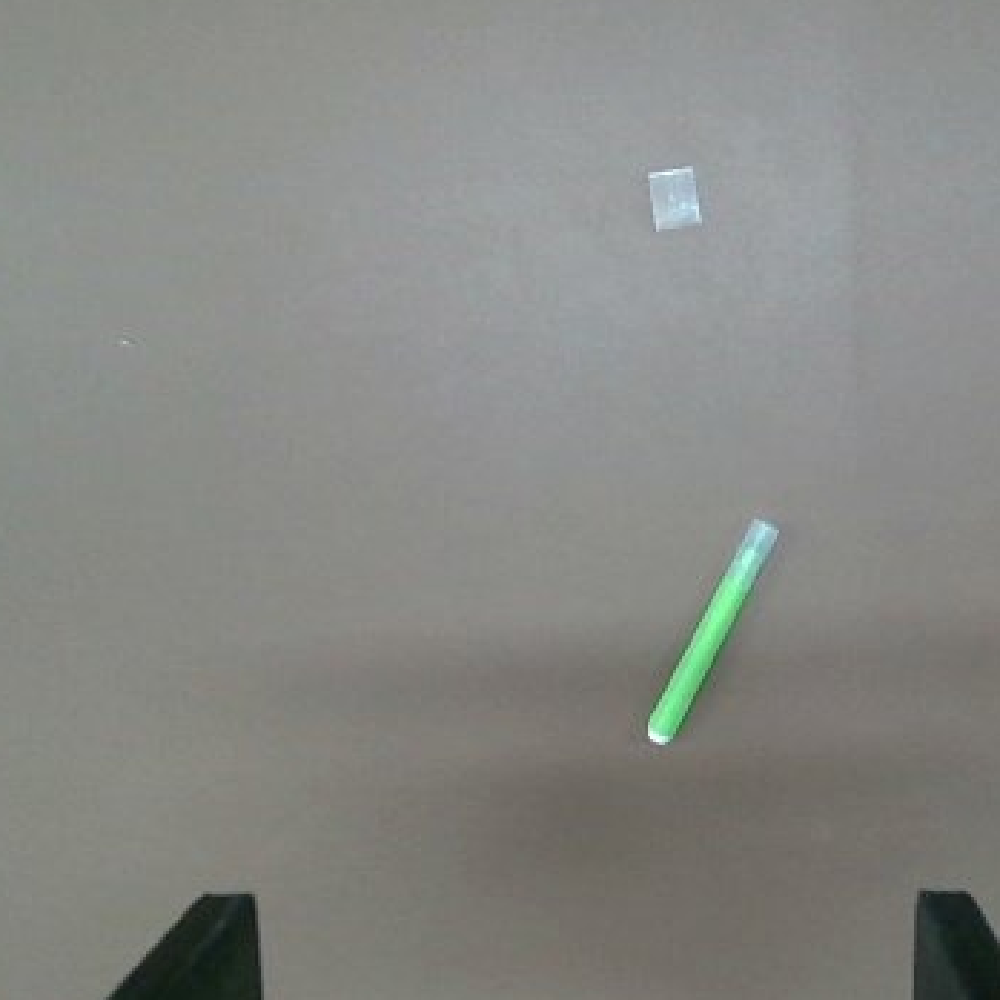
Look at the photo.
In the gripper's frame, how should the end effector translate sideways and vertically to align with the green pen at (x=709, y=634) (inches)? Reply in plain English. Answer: In the end effector's frame, pointing the fingers straight at the green pen at (x=709, y=634) calls for a shift of 1.4 in to the right and 1.9 in down.
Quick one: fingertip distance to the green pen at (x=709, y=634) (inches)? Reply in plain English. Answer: The green pen at (x=709, y=634) sits 17.0 in from the gripper's fingertips.
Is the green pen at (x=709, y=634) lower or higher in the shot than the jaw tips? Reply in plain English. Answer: The green pen at (x=709, y=634) is higher in the shot.
